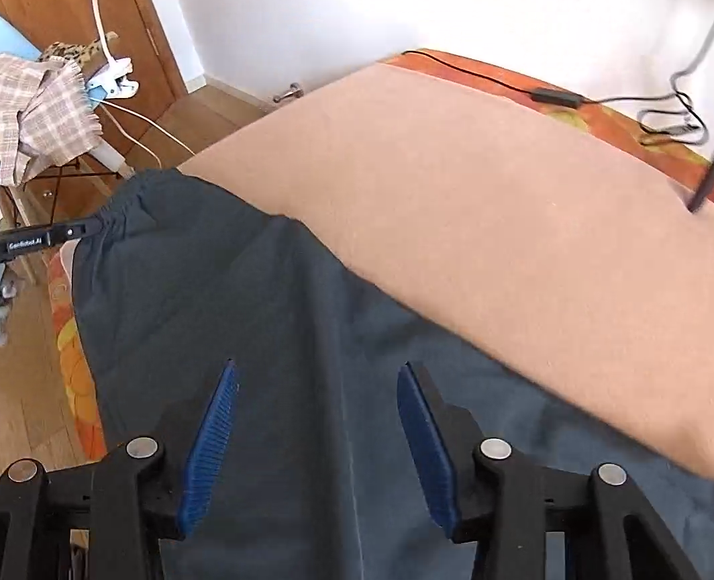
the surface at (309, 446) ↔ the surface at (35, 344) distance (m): 1.058
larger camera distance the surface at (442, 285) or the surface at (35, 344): surface at (35, 344)
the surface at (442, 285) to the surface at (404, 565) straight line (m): 0.195
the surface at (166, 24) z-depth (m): 1.250
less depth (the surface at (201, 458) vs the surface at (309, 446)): surface at (201, 458)
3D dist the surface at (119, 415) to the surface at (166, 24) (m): 1.624
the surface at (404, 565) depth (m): 0.176
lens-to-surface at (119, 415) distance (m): 0.237
